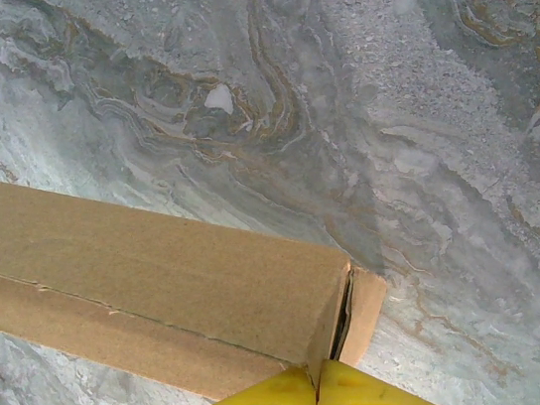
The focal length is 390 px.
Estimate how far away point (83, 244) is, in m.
0.119
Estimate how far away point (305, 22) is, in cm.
24.0
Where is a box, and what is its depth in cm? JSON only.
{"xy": [194, 306], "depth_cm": 9.9}
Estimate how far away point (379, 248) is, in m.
0.233
